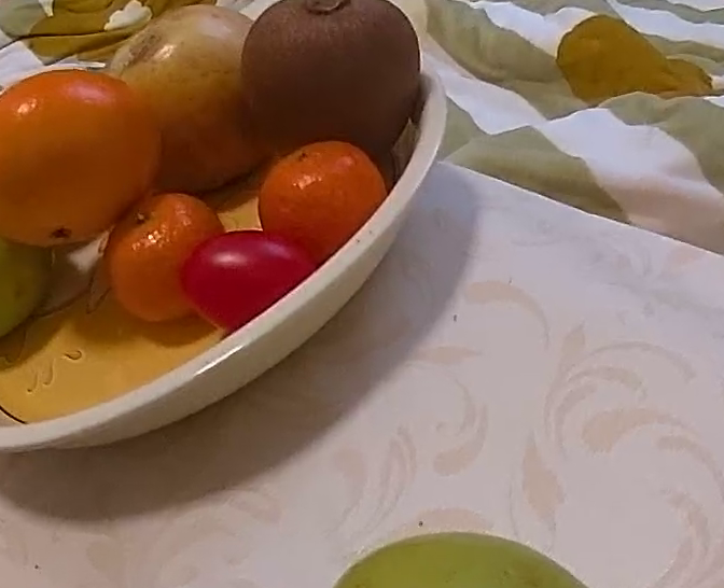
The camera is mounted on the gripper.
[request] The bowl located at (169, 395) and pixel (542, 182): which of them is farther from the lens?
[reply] Pixel (542, 182).
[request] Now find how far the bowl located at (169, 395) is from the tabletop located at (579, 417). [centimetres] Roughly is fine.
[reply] 9 centimetres.
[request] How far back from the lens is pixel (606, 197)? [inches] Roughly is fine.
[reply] 16 inches.
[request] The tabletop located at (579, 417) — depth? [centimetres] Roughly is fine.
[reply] 15 centimetres.
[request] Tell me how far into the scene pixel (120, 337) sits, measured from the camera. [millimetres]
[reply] 199 millimetres.
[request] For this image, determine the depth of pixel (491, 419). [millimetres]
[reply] 154 millimetres.
